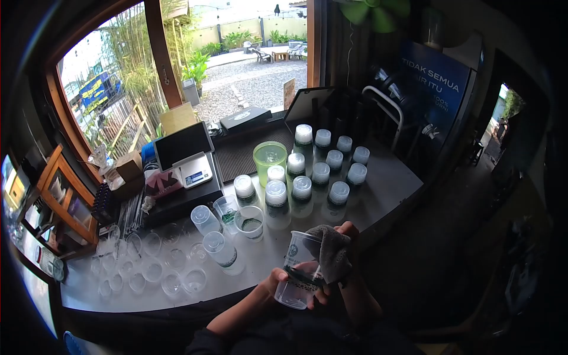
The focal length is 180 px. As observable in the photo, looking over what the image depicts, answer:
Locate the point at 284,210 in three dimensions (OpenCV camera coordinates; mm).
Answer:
(7, 114, 544)

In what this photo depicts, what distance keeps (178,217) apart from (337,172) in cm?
63.6

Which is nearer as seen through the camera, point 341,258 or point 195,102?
point 341,258

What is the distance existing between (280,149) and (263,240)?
0.367 m

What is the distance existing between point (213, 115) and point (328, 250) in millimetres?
3948

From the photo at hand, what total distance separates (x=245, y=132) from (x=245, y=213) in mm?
496

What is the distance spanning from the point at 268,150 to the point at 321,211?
0.313 m

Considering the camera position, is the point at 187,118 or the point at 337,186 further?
the point at 187,118

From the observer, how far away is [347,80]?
34.44 inches

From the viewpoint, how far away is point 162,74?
1.973 ft

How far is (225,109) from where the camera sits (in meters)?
3.707

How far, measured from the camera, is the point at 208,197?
23.95 inches

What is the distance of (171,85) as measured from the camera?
0.667m

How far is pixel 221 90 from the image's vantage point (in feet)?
14.571

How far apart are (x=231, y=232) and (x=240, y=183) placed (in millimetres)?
171

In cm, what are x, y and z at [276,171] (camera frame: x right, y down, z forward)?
(-1.7, -0.2, 59.0)

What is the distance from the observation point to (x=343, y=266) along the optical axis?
19.9 centimetres

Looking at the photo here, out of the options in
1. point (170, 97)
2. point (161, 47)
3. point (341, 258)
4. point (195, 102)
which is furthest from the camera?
point (195, 102)

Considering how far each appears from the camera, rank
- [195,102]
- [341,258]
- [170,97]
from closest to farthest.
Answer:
[341,258] < [170,97] < [195,102]

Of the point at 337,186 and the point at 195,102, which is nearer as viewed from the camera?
the point at 337,186

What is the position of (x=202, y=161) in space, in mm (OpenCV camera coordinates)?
(-325, -44, 696)

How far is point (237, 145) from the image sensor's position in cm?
92.8

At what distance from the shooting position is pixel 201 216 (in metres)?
0.435
